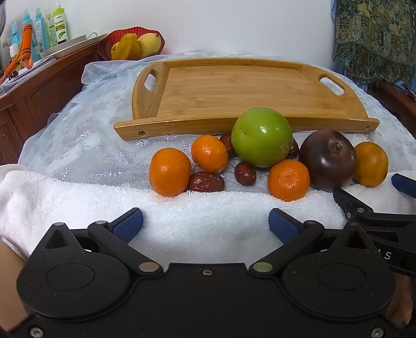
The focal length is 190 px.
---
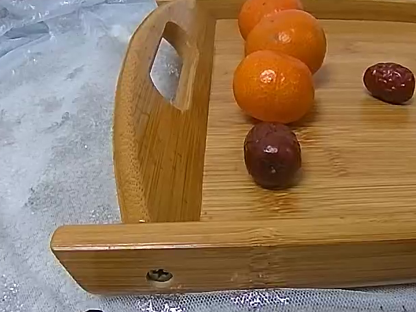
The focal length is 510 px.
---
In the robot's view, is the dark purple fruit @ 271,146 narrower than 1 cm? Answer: no
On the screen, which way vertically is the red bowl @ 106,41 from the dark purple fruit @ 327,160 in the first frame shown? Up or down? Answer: up
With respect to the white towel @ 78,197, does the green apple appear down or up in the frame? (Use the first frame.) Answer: up
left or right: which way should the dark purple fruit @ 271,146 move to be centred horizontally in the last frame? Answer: left
